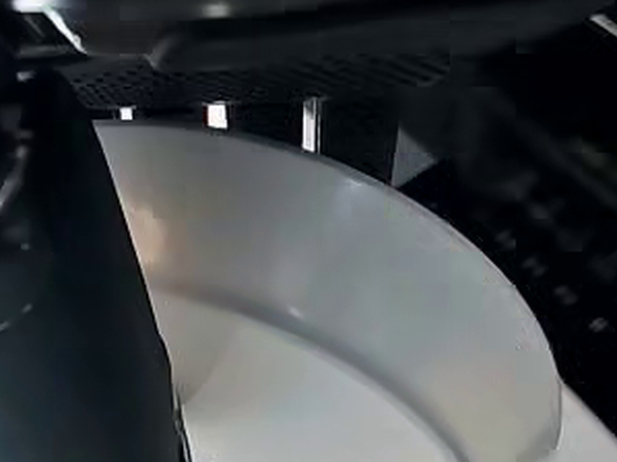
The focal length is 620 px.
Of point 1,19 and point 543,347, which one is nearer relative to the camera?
point 1,19

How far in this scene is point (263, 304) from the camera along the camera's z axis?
117 mm

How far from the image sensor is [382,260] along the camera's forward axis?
0.127m

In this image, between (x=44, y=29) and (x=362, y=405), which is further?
(x=362, y=405)

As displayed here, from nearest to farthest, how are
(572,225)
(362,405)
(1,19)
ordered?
(1,19) < (362,405) < (572,225)

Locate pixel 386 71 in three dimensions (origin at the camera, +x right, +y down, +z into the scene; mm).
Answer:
(9, -18, 78)

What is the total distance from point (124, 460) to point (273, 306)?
5.1 cm

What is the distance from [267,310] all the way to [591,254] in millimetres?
362

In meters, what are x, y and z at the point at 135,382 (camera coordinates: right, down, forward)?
(-0.020, 0.018, 0.069)

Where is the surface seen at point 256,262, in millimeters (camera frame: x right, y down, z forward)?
(-10, 6, 118)

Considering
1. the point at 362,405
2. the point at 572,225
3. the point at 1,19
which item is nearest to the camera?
the point at 1,19

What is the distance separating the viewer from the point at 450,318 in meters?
0.134

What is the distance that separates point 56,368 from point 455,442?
0.330 ft

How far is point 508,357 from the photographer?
14.4 centimetres

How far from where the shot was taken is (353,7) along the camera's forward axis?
55 mm

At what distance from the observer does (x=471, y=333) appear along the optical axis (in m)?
0.138

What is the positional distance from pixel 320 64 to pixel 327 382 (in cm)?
6.8

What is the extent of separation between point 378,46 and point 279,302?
6.5 centimetres

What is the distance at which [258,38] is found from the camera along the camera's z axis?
57 millimetres

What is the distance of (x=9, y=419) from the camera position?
0.197ft

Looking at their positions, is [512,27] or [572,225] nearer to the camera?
[512,27]

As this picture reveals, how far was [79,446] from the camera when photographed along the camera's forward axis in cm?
6.5

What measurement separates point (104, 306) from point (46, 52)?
0.026 m
